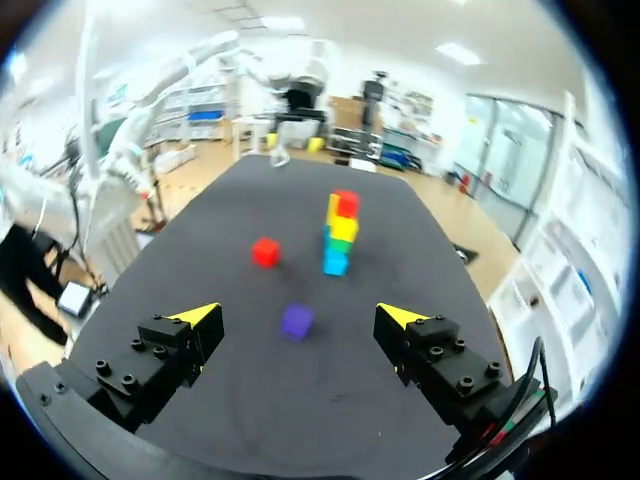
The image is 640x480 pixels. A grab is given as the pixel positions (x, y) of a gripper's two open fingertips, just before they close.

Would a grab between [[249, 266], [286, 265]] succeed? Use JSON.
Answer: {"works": false, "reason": "slips"}

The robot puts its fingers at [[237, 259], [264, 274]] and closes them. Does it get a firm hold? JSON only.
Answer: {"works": false, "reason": "misses"}

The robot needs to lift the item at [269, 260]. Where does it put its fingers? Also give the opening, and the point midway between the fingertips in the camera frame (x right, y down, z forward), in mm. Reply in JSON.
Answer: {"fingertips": [[249, 257], [284, 255]], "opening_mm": 57, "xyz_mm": [-65, 38, 337]}

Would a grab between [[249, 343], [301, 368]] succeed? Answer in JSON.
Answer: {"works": false, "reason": "misses"}

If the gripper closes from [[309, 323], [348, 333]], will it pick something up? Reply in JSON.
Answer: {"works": false, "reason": "finger_hits_object"}

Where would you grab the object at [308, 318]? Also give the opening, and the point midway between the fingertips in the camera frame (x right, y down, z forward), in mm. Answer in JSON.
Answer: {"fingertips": [[278, 317], [316, 333]], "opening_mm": 51, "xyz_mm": [-11, 113, 242]}

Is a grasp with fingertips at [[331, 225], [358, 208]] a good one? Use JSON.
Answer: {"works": true}

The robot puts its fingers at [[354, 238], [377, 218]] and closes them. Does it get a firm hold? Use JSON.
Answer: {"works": false, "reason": "misses"}

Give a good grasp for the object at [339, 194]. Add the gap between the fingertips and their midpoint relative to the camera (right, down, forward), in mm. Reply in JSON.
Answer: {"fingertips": [[320, 211], [364, 220]], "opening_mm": 70, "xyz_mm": [55, -27, 321]}

